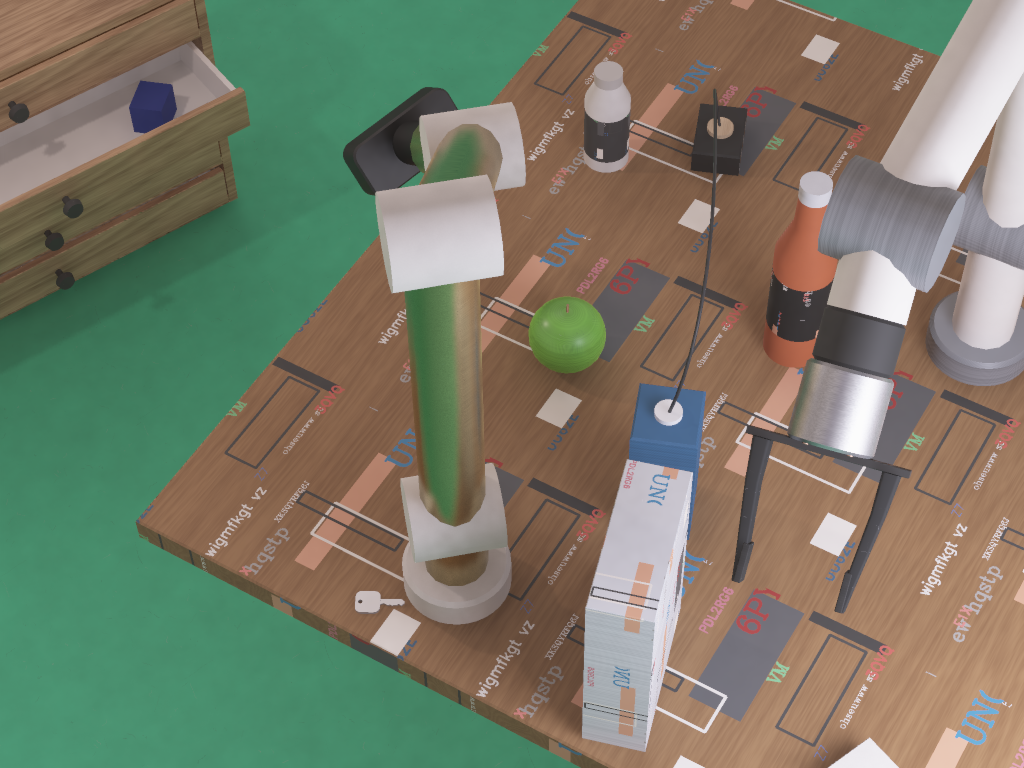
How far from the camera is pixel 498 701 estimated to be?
1.832 metres

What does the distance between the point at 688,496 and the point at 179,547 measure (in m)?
0.511

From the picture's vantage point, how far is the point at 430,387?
162.8 centimetres

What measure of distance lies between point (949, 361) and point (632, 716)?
52.1cm

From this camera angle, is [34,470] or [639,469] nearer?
[639,469]

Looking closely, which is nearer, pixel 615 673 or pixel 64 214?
pixel 615 673

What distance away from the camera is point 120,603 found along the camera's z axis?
2.748 meters

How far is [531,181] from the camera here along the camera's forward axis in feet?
7.288

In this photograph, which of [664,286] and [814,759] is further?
[664,286]

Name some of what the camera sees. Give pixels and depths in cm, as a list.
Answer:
- key [373, 602]: 189.4 cm

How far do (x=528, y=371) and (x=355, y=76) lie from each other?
4.635ft

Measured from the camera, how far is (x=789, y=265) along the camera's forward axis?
1.953 meters

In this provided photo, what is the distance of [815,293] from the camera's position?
197.3 centimetres

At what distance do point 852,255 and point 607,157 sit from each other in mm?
707

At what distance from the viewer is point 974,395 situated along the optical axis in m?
2.036

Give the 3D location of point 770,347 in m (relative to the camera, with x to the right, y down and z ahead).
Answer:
(0.255, -0.036, 2.056)

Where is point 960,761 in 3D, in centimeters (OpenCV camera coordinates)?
(38.5, 32.4, 179.0)

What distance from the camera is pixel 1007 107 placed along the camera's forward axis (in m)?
1.783
